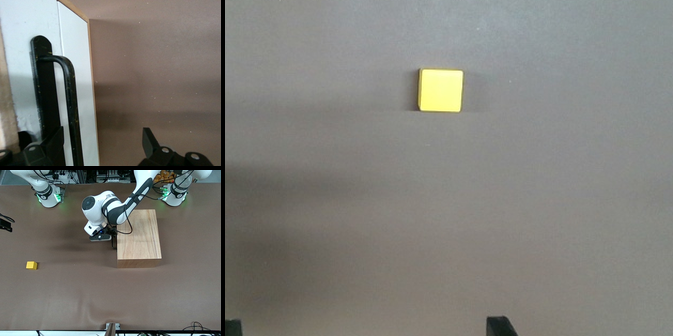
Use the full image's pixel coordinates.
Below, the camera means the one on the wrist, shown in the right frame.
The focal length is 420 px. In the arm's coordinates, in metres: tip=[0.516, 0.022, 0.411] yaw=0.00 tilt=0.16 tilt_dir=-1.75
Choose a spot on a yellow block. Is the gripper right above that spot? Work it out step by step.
Yellow block: at (440, 91)
Where the gripper would land: (390, 135)
Error right in the picture ≈ 0.064 m
Error up in the picture ≈ 0.061 m
Picture right, in the arm's axes = (cos(yaw), sin(yaw)) = (cos(0.00), sin(0.00)) = (1.000, 0.000)
Picture up, in the arm's axes = (-sin(yaw), cos(yaw)) = (0.000, 1.000)
Move = error right × picture right + error up × picture up = 0.064 × (1.000, 0.000) + 0.061 × (0.000, 1.000) = (0.064, 0.061) m
New position = tip + move = (0.516, 0.022) + (0.064, 0.061) = (0.580, 0.083) m
Length of the move = √(0.064² + 0.061²) = 0.088 m
Lined up (within 0.02 m)? 0.088 ≥ 0.02, so no
